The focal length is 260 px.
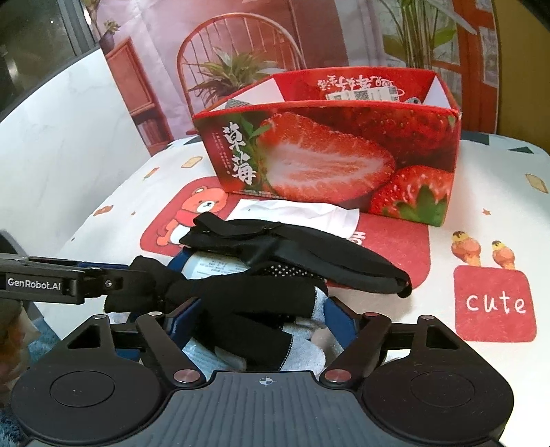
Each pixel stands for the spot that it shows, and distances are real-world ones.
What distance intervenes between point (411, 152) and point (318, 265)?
5.21 inches

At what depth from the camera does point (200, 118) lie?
11.60 inches

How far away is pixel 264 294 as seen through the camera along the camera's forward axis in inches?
6.43

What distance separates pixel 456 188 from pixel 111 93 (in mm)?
1298

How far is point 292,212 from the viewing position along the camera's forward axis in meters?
0.299

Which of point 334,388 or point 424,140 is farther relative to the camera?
point 424,140

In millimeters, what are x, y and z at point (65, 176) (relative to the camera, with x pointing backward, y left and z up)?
(-946, 962, 312)

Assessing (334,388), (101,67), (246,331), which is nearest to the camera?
(334,388)

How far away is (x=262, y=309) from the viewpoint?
0.159 meters

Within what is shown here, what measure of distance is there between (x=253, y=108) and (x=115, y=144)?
1.106 metres

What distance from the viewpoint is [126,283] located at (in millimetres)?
178

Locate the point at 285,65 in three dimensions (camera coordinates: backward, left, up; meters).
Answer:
(-0.548, -0.055, 0.448)

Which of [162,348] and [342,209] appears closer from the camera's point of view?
[162,348]

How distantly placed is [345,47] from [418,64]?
174mm

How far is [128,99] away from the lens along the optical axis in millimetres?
804

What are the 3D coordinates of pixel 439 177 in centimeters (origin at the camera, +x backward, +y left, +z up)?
(-19.1, -16.1, 5.8)

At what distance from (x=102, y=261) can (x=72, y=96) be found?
1.038 metres

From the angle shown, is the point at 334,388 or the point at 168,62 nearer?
the point at 334,388

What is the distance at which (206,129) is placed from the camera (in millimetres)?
303

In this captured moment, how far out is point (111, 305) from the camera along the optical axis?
0.185m

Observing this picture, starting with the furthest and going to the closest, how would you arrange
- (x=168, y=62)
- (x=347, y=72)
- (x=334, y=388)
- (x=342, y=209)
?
1. (x=168, y=62)
2. (x=347, y=72)
3. (x=342, y=209)
4. (x=334, y=388)

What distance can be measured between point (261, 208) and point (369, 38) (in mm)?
491

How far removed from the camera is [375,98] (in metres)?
0.349
